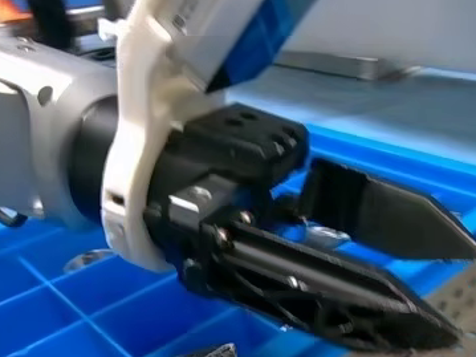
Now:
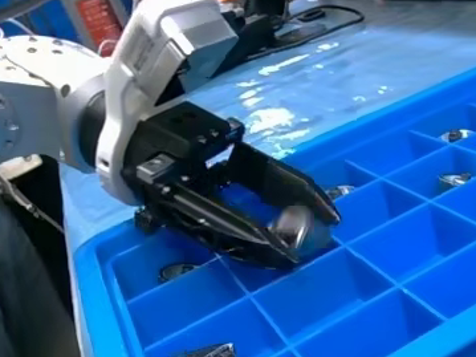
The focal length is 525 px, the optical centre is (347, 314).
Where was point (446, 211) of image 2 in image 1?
hidden
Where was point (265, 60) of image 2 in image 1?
hidden
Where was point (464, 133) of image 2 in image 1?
hidden
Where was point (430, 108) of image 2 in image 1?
hidden
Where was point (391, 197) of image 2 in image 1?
hidden
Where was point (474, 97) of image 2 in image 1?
hidden
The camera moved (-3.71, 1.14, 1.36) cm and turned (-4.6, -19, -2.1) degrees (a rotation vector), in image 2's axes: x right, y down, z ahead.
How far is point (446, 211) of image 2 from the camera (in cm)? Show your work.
In image 1: hidden, so can't triangulate
Depth by eye ~ 27.6 cm
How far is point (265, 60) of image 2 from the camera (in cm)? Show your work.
In image 1: hidden, so can't triangulate
Depth by eye ~ 90.7 cm
